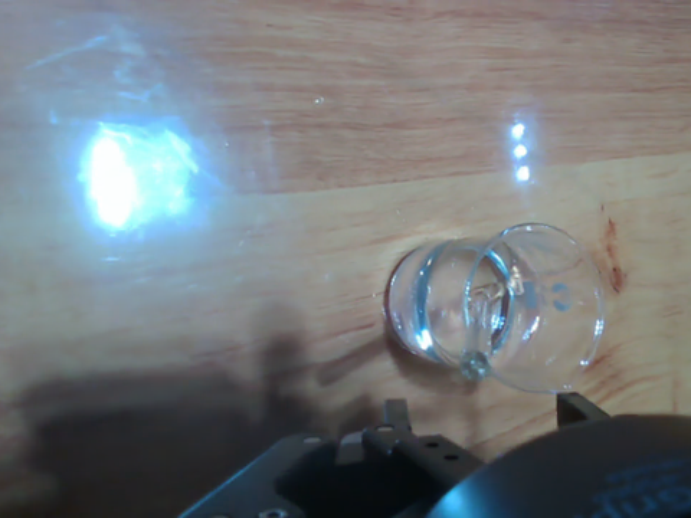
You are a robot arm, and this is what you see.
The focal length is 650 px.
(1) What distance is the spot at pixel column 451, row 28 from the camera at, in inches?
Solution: Depth: 16.1in.
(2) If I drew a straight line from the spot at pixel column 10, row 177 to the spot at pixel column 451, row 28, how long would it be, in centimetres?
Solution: Around 26.7cm.
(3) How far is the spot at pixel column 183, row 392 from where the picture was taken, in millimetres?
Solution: It's about 352mm away.
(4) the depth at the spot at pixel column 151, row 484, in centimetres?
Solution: The spot at pixel column 151, row 484 sits about 34.5cm away.
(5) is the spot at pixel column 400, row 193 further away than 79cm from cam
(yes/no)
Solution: No.
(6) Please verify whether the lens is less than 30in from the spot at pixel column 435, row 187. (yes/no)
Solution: Yes.
